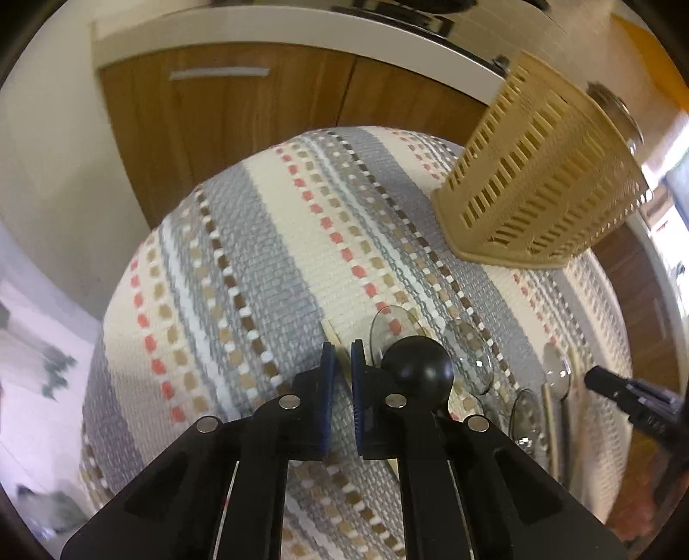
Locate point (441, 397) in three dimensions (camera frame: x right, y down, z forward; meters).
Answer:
(0.048, 0.055, 0.116)

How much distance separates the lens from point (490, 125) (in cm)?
12.7

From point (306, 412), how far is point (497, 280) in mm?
173

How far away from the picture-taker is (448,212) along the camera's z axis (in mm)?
181

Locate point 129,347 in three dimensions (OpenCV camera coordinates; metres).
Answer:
(-0.114, 0.033, 0.104)

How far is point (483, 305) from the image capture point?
168 millimetres

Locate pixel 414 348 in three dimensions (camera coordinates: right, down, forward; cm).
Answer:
(3.4, 3.1, 12.4)

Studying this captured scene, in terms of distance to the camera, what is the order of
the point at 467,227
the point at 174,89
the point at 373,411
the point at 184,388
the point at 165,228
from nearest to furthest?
the point at 373,411
the point at 184,388
the point at 165,228
the point at 467,227
the point at 174,89

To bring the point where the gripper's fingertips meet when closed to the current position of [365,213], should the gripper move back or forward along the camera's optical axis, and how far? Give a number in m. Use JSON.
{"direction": "forward", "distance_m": 0.047}

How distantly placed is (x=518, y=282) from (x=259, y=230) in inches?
7.96

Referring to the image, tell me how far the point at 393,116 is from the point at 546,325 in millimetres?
324

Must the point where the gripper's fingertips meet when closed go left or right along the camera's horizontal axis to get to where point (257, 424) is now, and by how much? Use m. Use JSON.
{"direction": "left", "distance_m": 0.025}

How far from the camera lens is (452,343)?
5.86 inches

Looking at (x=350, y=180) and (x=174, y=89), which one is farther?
(x=174, y=89)

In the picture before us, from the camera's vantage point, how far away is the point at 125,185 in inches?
14.28

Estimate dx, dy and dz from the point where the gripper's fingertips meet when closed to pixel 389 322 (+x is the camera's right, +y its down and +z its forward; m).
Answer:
(0.026, -0.014, 0.016)

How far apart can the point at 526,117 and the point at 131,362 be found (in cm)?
24.7

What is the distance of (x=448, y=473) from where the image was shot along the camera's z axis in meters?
0.050

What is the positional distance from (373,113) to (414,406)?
368mm

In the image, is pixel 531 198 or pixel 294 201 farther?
pixel 294 201

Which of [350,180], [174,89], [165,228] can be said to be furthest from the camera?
[174,89]

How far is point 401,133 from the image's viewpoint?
237 millimetres

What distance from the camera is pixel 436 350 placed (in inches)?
4.85

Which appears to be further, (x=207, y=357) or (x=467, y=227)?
(x=467, y=227)

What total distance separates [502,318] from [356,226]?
0.124 meters

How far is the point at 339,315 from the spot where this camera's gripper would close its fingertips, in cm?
2.2

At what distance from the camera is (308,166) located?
18.4 centimetres
